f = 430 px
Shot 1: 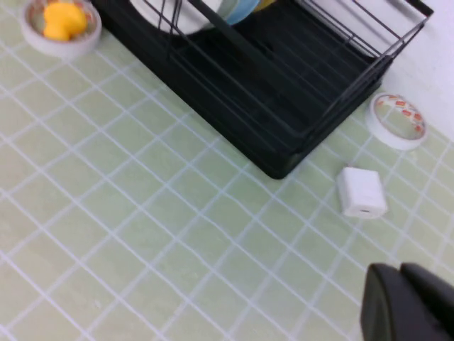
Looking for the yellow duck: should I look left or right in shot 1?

Left

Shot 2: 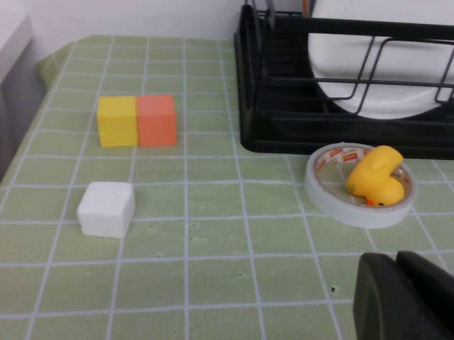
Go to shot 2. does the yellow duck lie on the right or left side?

Right

